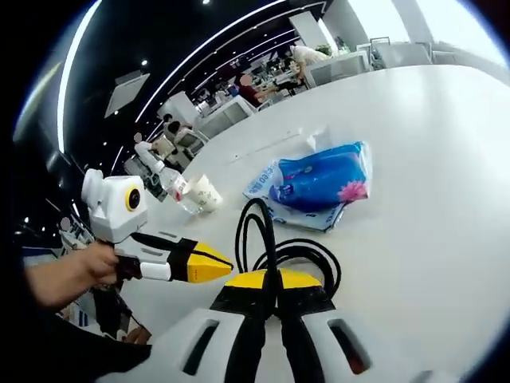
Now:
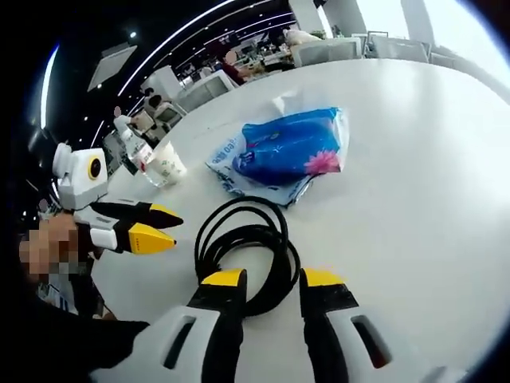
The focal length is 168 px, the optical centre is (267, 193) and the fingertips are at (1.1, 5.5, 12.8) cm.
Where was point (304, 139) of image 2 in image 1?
[335, 172]
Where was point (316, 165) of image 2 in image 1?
[347, 194]
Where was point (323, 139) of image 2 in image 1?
[352, 171]
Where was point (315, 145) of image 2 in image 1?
[345, 177]
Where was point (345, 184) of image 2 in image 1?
[373, 206]
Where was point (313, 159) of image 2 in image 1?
[344, 189]
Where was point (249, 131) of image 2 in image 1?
[285, 165]
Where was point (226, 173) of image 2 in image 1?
[265, 202]
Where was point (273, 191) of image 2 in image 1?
[311, 217]
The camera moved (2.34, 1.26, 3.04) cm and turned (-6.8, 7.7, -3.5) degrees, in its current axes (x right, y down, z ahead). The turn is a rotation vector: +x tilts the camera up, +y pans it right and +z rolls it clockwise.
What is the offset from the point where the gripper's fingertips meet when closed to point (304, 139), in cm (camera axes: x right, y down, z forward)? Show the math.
Same point in image 1: (335, 172)
Lens distortion: too large to triangulate
Depth by eye ≈ 17.5 cm
Right of the camera ≈ 4.1 cm
Down from the camera ≈ -6.0 cm
From the fingertips = (right, down, depth) - fingertips = (4.1, -6.0, 17.5) - (1.1, 5.5, 12.8) = (3.0, -11.5, 4.7) cm
Between the fingers? no
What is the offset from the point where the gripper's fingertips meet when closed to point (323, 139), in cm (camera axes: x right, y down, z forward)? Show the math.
Same point in image 1: (352, 171)
Lens distortion: too large to triangulate
Depth by eye ≈ 16.4 cm
Right of the camera ≈ 6.0 cm
Down from the camera ≈ -5.7 cm
From the fingertips = (right, down, depth) - fingertips = (6.0, -5.7, 16.4) - (1.1, 5.5, 12.8) = (4.9, -11.2, 3.6) cm
Between the fingers? no
